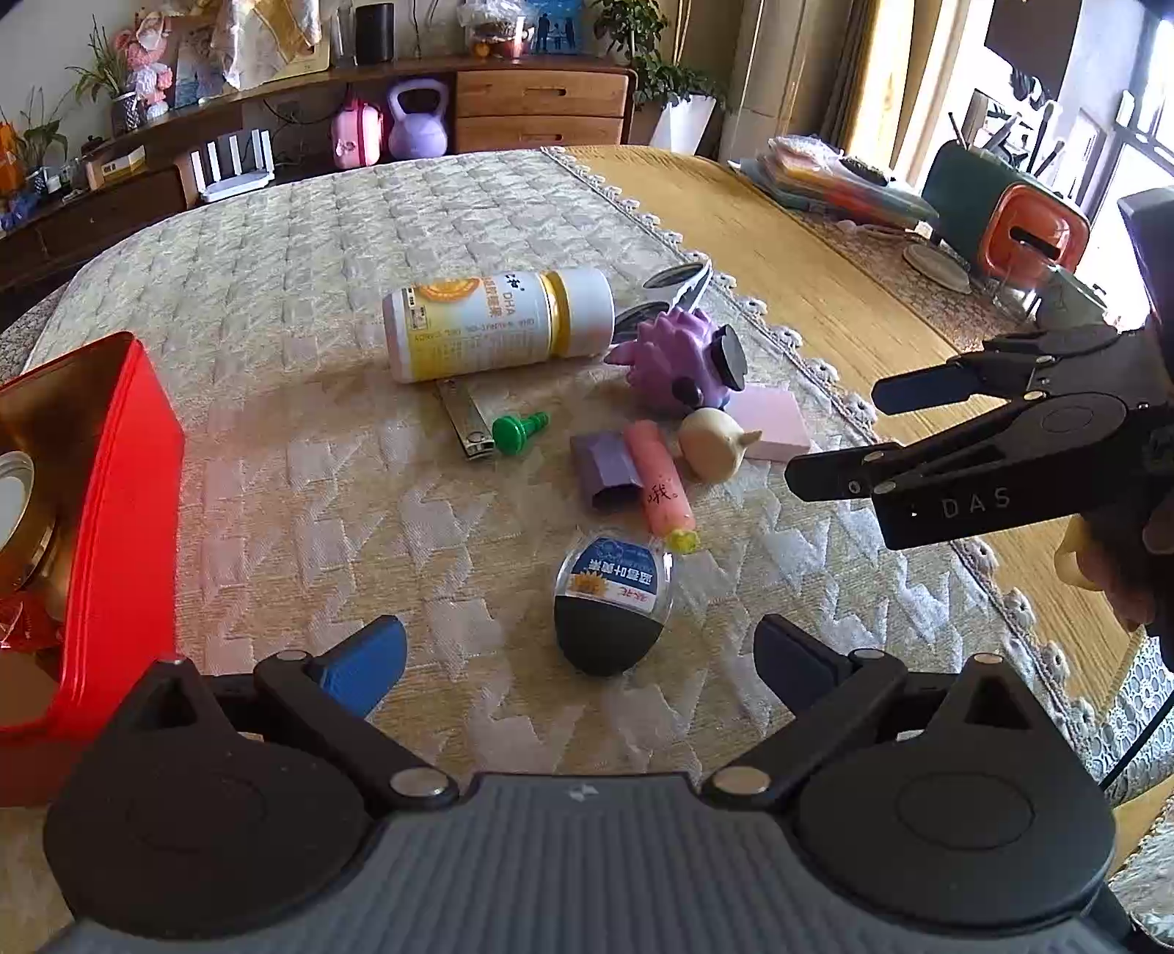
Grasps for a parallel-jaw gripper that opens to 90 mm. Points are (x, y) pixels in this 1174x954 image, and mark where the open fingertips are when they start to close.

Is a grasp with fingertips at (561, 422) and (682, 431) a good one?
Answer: No

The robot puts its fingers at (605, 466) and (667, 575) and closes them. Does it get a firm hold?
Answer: No

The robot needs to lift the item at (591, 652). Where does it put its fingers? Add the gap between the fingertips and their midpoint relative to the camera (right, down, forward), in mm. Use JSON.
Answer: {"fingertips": [[524, 515], [751, 542]], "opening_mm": 88, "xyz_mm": [23, 15, 206]}

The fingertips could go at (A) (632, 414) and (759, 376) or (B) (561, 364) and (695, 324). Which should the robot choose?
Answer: A

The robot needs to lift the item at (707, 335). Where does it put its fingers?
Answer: [[637, 414], [758, 379]]

